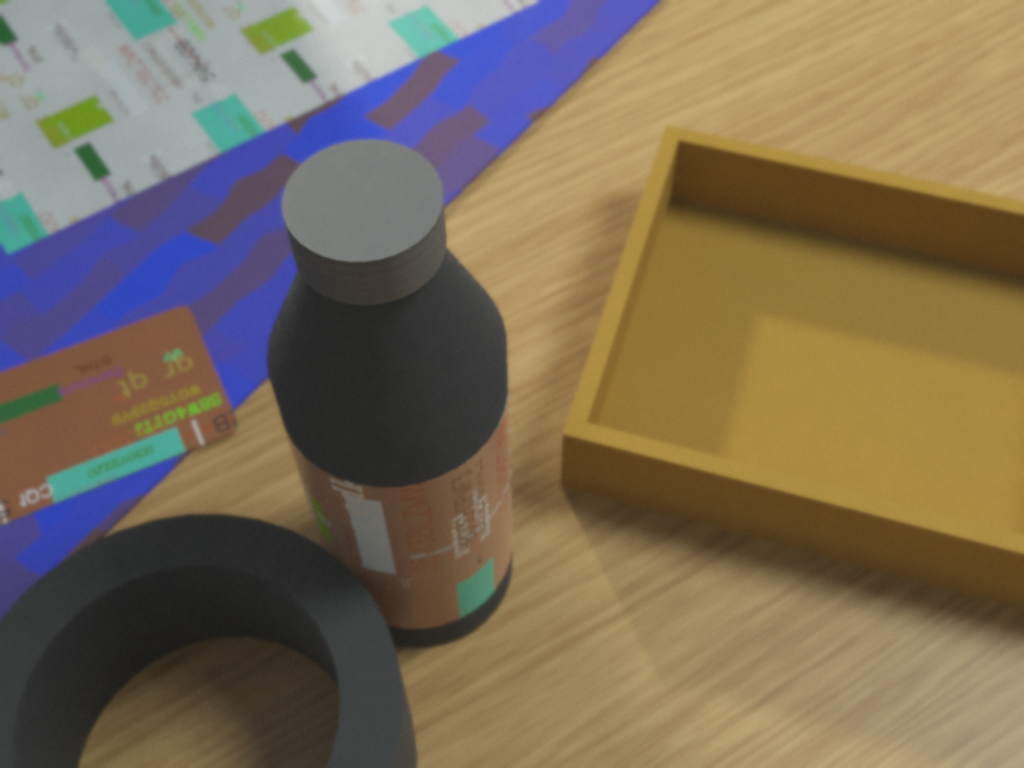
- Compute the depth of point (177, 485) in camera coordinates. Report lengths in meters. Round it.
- approx. 0.38m
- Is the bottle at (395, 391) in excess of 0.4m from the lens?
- no
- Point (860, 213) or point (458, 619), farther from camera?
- point (860, 213)
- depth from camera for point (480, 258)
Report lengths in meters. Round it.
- approx. 0.43m
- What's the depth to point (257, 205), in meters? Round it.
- approx. 0.44m
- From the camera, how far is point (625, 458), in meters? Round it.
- approx. 0.36m
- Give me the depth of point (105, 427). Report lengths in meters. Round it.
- approx. 0.39m
